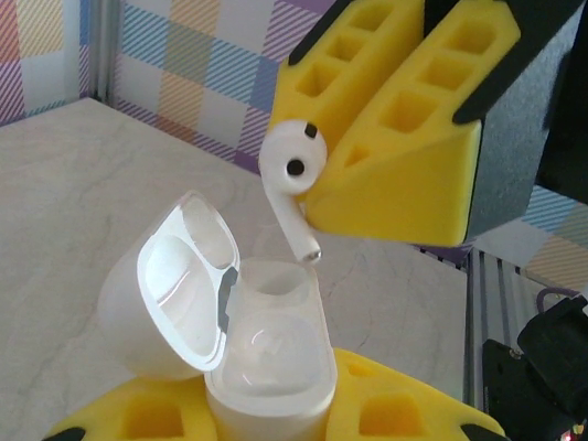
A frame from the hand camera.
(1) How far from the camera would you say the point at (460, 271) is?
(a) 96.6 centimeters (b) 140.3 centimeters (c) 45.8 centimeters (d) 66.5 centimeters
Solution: d
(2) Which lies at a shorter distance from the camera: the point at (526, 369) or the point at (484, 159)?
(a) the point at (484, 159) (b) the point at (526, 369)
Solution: a
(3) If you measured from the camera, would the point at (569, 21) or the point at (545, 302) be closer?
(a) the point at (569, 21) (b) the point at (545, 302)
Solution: a
